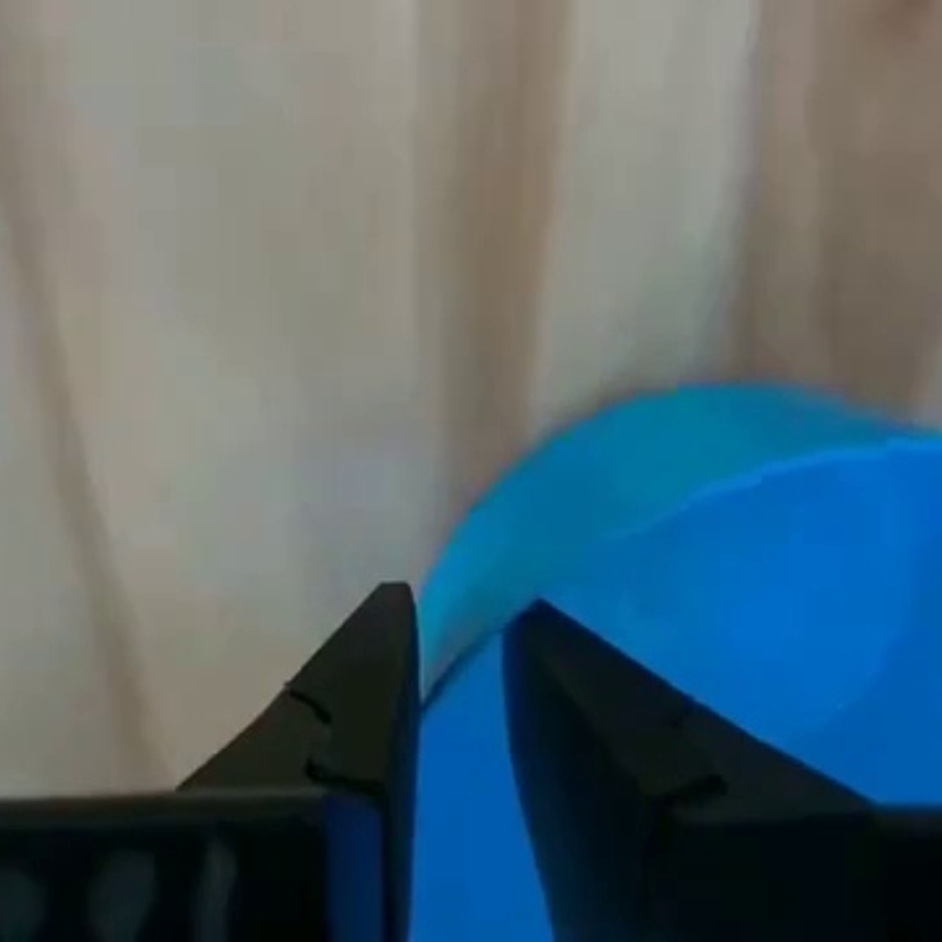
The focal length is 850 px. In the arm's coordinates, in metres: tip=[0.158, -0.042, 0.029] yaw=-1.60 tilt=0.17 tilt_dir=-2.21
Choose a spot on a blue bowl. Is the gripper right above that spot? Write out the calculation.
Blue bowl: pixel (911, 592)
Going straight down, the gripper lands at: (417, 490)
Error right in the picture: about 0.078 m
Error up in the picture: about -0.012 m
Picture right, in the arm's axes = (cos(yaw), sin(yaw)) = (cos(-1.60), sin(-1.60)) = (-0.029, -1.000)
Picture up, in the arm's axes = (-sin(yaw), cos(yaw)) = (1.000, -0.029)
Move = error right * picture right + error up * picture up = 0.078 * (-0.029, -1.000) + (-0.012) * (1.000, -0.029) = (-0.014, -0.078) m
Goal = tip + move = (0.158, -0.042) + (-0.014, -0.078) = (0.144, -0.120) m
Distance to move = sqrt((-0.014)^2 + (-0.078)^2) = 0.079 m
Lined up (within 0.02 m)? 0.079 >= 0.02, so no
